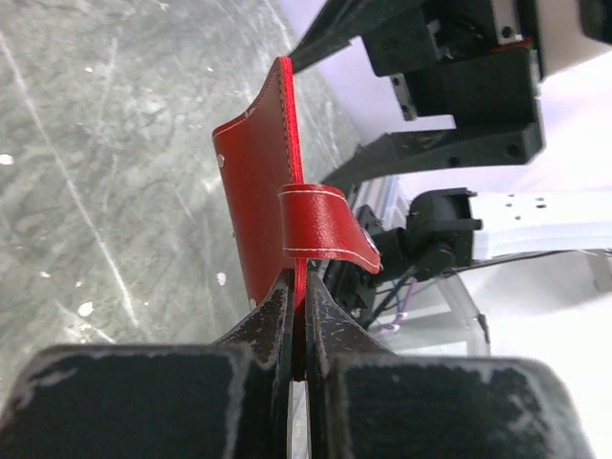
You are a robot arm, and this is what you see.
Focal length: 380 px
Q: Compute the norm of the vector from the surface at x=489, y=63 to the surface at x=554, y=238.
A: 0.251 m
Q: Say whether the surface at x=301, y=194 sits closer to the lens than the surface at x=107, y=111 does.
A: yes
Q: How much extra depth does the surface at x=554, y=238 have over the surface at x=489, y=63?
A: 0.174 m
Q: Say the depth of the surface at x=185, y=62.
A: 0.350 m
